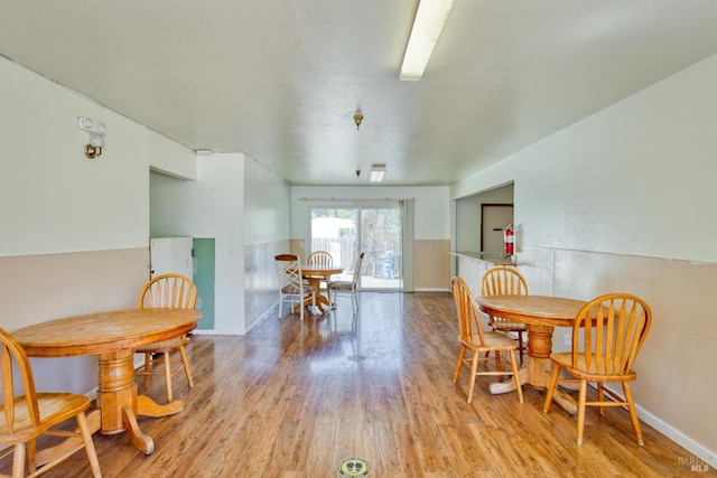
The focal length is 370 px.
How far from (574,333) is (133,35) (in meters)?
3.02

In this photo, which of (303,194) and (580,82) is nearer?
(580,82)

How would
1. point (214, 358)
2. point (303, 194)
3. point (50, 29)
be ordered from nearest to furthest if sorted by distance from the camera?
point (50, 29), point (214, 358), point (303, 194)

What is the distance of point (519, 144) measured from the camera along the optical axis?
4328 mm

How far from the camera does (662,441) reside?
2.34 m

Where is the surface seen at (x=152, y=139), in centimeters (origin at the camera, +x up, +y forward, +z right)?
(99, 369, -204)

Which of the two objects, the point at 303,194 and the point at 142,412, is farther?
the point at 303,194

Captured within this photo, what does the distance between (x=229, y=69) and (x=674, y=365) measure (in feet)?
11.1

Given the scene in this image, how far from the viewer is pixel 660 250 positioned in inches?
98.9

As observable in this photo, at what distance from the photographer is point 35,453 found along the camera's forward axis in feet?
6.42

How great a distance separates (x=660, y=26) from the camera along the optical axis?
1.80 metres

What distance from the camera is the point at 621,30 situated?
1.84m

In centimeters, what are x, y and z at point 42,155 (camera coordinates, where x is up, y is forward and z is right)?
(55, 242, -206)

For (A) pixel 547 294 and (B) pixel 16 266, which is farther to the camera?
(A) pixel 547 294

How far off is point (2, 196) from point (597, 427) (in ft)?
13.2

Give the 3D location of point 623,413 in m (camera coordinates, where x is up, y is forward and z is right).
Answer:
(-1.26, 2.68, 1.91)

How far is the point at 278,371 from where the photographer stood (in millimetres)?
3502

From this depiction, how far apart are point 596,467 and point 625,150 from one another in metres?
2.20

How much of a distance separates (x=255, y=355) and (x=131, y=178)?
6.88ft

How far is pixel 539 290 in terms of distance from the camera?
4086 millimetres

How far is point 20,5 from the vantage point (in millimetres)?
1641

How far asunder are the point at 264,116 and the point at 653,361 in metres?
3.49

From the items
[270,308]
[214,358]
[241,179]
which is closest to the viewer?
[214,358]
